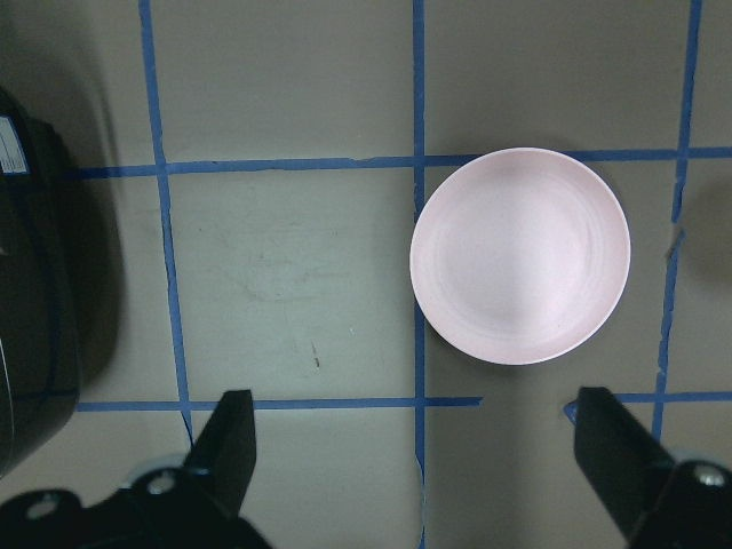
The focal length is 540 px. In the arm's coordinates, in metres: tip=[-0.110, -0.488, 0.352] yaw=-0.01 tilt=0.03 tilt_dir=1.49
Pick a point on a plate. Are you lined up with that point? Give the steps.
Plate: at (519, 256)
Where the gripper would land: (395, 247)
Error right in the image ≈ 0.117 m
Error up in the image ≈ -0.010 m
Image right, in the arm's axes = (cos(yaw), sin(yaw)) = (cos(-0.01), sin(-0.01)) = (1.000, -0.010)
Image up, in the arm's axes = (-sin(yaw), cos(yaw)) = (0.010, 1.000)
Move = error right × image right + error up × image up = 0.117 × (1.000, -0.010) + (-0.010) × (0.010, 1.000) = (0.117, -0.011) m
Goal = tip + move = (-0.110, -0.488) + (0.117, -0.011) = (0.007, -0.499) m
Distance to move = √(0.117² + (-0.011)²) = 0.118 m
Lined up (within 0.02 m)? 0.118 ≥ 0.02, so no
